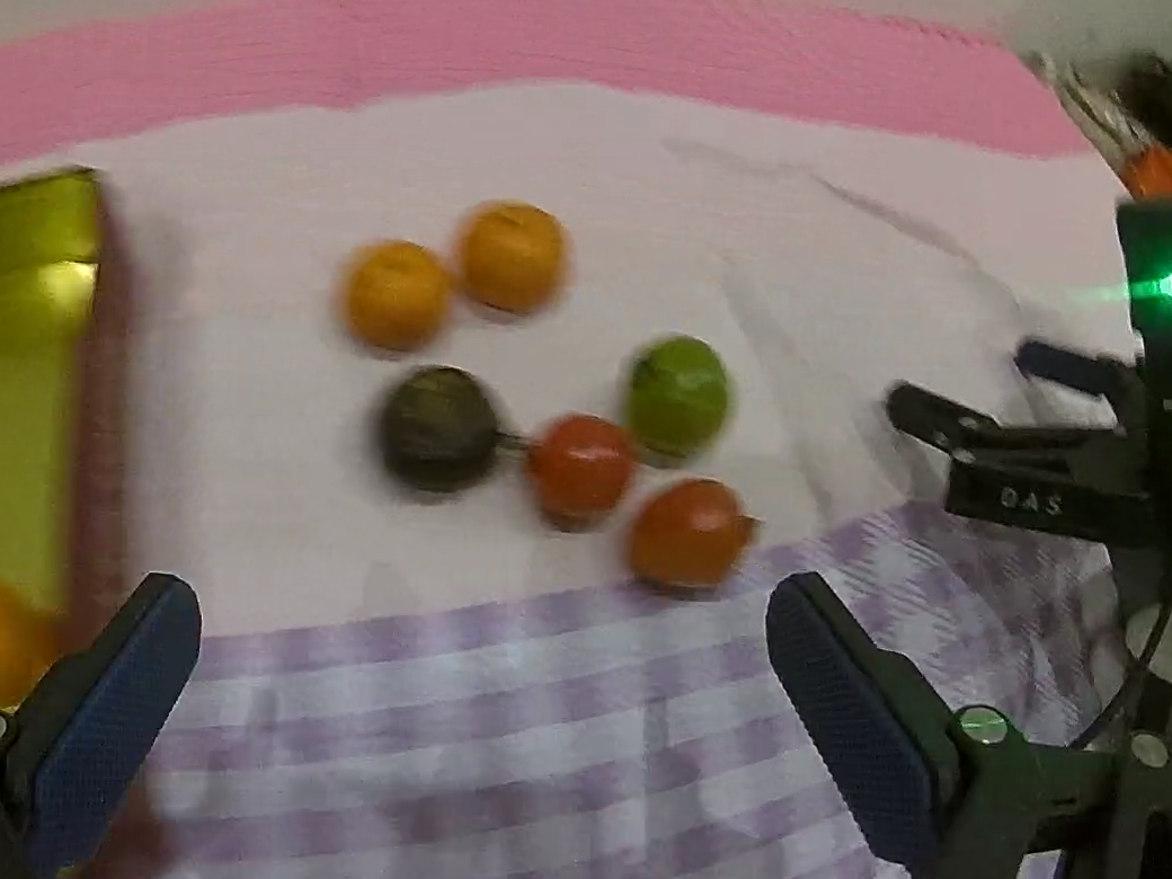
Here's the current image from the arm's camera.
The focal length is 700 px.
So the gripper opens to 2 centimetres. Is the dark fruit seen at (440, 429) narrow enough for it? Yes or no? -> No.
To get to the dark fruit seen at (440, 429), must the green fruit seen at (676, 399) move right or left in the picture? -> left
